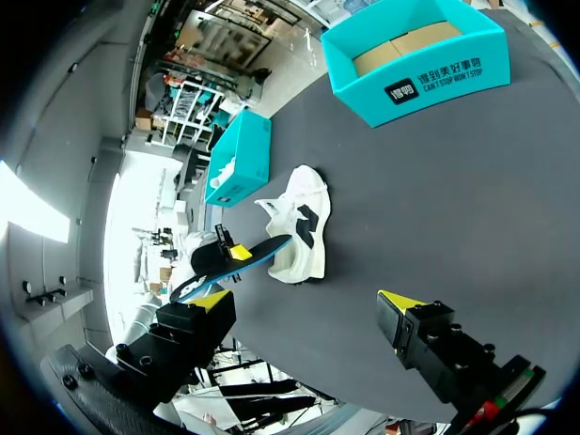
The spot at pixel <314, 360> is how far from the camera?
I'd say 42 cm.
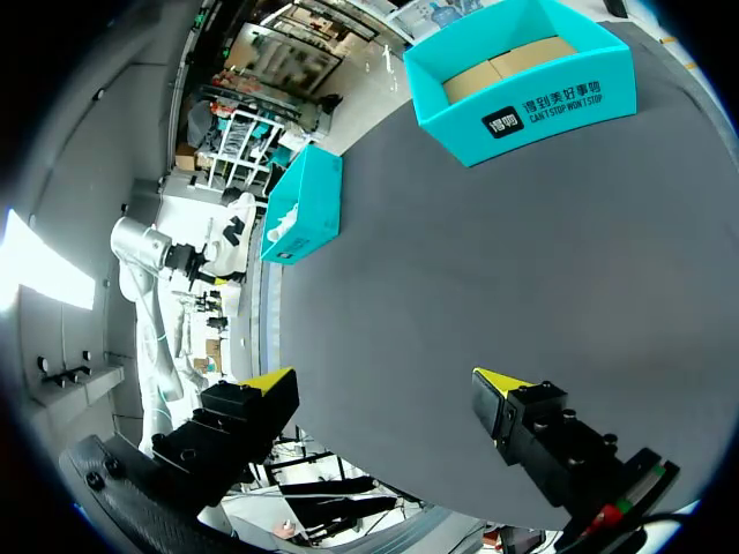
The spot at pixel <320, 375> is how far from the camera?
I'd say 68 cm.
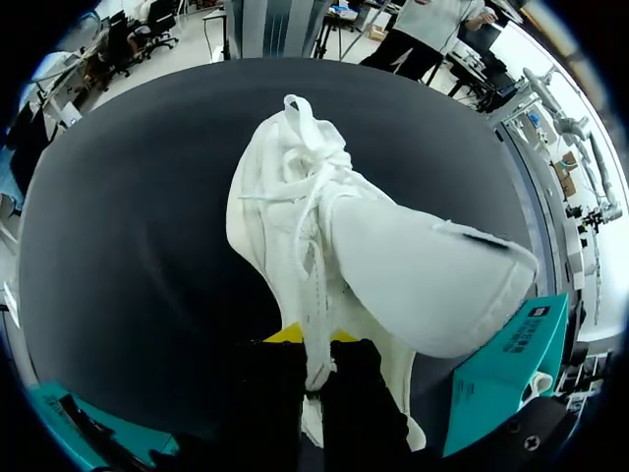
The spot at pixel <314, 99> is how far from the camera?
I'd say 29 cm.
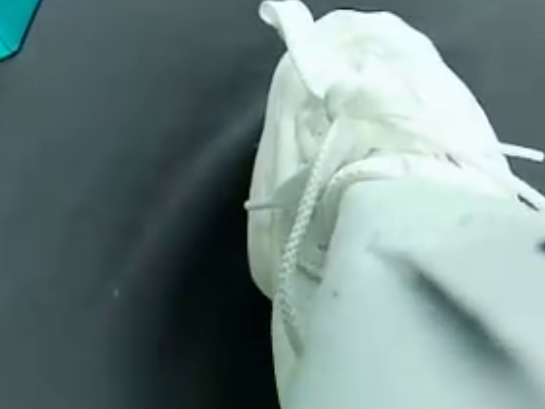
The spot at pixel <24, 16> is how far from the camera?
I'd say 23 cm.
